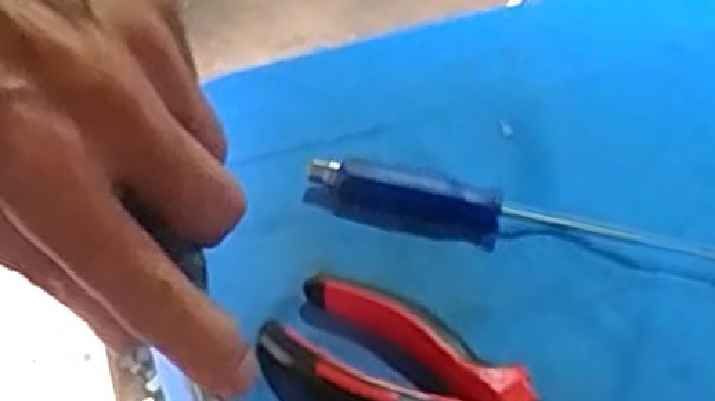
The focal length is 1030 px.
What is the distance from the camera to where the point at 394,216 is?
486 mm

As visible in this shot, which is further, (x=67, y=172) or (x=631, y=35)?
(x=631, y=35)

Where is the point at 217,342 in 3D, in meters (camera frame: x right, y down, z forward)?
(-0.038, 0.039, 0.279)

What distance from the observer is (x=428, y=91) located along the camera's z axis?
56.8cm

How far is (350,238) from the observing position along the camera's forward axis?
48.1 cm

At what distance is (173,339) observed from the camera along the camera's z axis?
0.274 m

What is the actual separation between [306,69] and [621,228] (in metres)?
0.204

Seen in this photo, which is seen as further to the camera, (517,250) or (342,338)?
(517,250)

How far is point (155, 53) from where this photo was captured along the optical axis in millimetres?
270

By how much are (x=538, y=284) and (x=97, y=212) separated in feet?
0.824

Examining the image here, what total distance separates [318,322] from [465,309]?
6.3 cm

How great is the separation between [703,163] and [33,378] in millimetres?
904

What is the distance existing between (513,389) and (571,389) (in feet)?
0.129

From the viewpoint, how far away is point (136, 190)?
27.4 centimetres

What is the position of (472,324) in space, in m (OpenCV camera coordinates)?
(0.048, 0.052, 0.438)

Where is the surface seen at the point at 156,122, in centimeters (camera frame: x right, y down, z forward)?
(-5.1, -2.0, 26.2)

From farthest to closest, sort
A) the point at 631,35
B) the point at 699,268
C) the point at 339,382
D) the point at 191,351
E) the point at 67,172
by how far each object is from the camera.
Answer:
1. the point at 631,35
2. the point at 699,268
3. the point at 339,382
4. the point at 191,351
5. the point at 67,172

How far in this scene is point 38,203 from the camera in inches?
9.85

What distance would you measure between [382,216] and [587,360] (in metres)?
0.116

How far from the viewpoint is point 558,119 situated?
21.45 inches

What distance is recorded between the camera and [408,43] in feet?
1.997

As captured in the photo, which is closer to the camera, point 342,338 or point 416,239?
point 342,338

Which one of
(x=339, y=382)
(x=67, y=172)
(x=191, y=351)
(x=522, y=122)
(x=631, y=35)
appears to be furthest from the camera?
(x=631, y=35)
